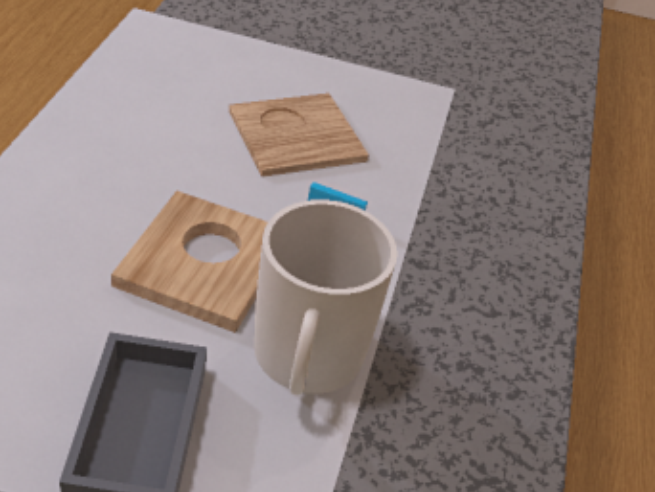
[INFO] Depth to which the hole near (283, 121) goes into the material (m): 0.004
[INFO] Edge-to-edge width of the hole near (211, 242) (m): 0.050
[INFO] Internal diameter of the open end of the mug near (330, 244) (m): 0.084
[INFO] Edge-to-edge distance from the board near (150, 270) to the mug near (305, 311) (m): 0.014
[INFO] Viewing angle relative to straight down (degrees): 47
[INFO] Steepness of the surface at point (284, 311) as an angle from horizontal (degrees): 89
